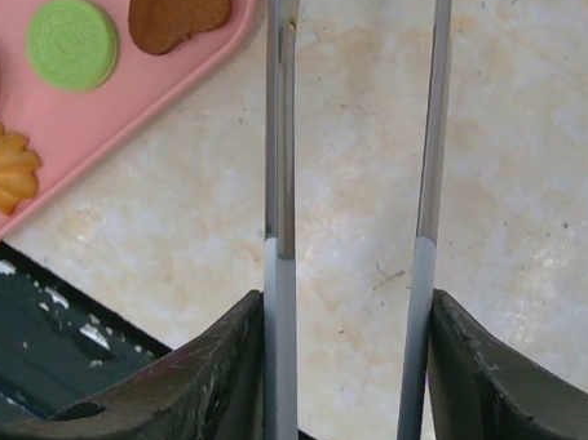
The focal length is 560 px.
please estimate depth for pixel (575, 89)
[A] 24 centimetres
[B] 36 centimetres
A

Give me the direct distance from pixel (380, 159) to pixel (3, 3).
[A] 20 centimetres
[B] 40 centimetres
A

hey which is further back, pixel (155, 404) or pixel (380, 159)
[A] pixel (155, 404)
[B] pixel (380, 159)
B

Estimate how far from the lens pixel (388, 93) is.
[A] 10 centimetres
[B] 17 centimetres
[C] 26 centimetres
C

From the camera's viewpoint, is pixel (3, 3) closer in than pixel (427, 165)?
[A] Yes
[B] No
B

I'm checking: pixel (251, 403) further than 7 centimetres from the camera?
[A] No
[B] Yes
B

How long would a straight line from pixel (155, 404) to pixel (575, 89) be?
[A] 172 centimetres
[B] 46 centimetres
[C] 89 centimetres
[D] 23 centimetres
D

